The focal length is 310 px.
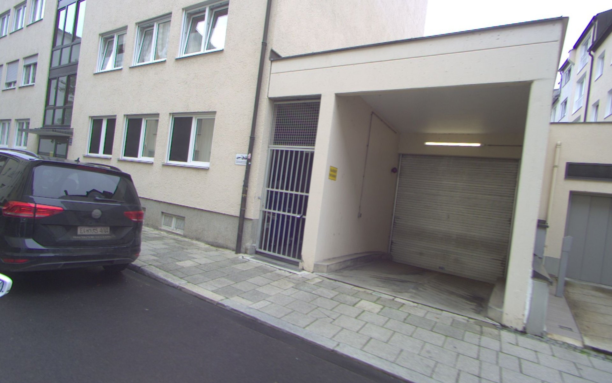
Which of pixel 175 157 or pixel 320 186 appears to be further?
pixel 175 157

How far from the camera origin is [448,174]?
9159 mm

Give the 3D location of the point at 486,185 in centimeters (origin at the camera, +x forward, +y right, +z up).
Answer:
(863, 491, 39)

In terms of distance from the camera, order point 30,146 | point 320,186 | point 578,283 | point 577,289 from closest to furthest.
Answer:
point 320,186
point 577,289
point 578,283
point 30,146

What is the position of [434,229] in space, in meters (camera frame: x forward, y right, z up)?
(9.30, 3.77, -0.82)

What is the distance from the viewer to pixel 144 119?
925 centimetres

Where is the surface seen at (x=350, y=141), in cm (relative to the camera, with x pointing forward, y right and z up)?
(669, 92, 120)

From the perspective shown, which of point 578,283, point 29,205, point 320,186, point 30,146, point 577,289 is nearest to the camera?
point 29,205

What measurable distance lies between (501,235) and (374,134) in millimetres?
4330

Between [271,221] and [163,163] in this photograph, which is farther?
[163,163]

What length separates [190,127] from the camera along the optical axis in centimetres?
818

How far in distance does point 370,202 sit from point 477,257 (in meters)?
3.42

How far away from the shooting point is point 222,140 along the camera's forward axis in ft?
24.3

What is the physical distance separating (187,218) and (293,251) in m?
2.77

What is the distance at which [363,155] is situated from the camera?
7.38m

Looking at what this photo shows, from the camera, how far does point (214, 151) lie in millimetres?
7538

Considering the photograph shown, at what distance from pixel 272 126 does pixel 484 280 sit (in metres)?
6.86

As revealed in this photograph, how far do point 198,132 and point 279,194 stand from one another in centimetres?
263

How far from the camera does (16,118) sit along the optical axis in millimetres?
14545

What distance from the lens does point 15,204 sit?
11.8 feet

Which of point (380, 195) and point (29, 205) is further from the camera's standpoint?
point (380, 195)

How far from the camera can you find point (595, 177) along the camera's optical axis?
780cm

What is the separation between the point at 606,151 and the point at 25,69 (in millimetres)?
22080
